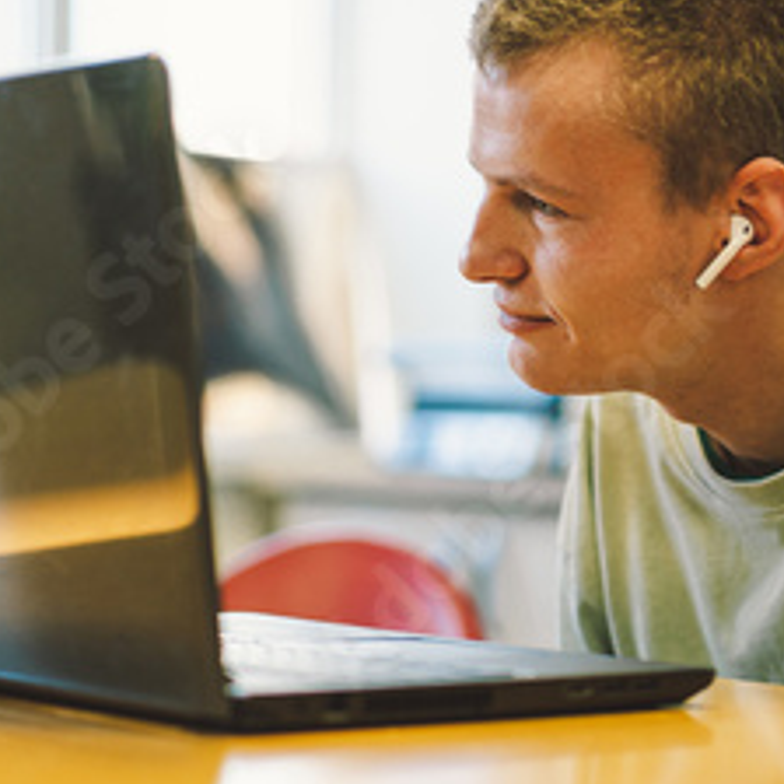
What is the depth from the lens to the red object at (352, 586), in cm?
243.9
